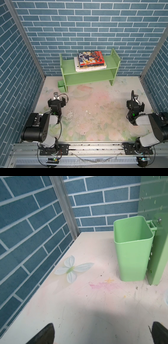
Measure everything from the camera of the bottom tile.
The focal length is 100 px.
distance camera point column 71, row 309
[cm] 21.4 cm from the camera.
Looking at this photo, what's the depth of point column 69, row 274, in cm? Around 30.1 cm.
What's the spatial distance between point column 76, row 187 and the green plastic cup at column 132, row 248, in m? Somewhere around 0.376 m.
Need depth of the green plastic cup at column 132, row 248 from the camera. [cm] Estimated at 15.3 cm.
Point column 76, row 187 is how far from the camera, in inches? Point column 76, row 187 sits about 16.5 in away.
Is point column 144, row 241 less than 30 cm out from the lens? yep
